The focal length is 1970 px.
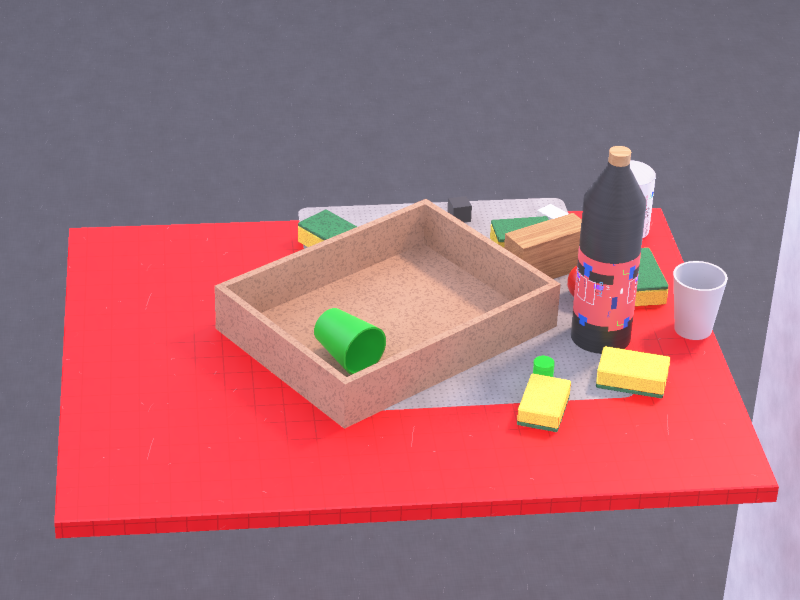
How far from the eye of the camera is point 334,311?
278.6cm

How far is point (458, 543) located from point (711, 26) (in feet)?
8.022

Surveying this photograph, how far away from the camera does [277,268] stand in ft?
9.432

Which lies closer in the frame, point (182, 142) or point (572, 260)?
point (572, 260)

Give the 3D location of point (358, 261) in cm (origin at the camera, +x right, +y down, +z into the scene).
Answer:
(-6.3, -5.8, 298.5)

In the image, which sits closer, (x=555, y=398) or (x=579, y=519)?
(x=555, y=398)

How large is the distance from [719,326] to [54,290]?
1520mm

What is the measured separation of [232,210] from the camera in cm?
482.2

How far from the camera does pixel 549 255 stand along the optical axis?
296.9 cm

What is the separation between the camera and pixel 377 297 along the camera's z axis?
9.641 feet

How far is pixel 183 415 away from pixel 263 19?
10.388 ft

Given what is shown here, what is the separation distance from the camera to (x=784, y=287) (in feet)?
10.683

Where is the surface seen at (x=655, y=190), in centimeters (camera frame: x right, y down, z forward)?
(64.5, -27.6, 496.2)

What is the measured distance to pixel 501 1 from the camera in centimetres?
585.0

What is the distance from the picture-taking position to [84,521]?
2.505m

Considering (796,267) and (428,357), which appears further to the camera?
(796,267)

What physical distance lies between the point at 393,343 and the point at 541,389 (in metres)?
0.247
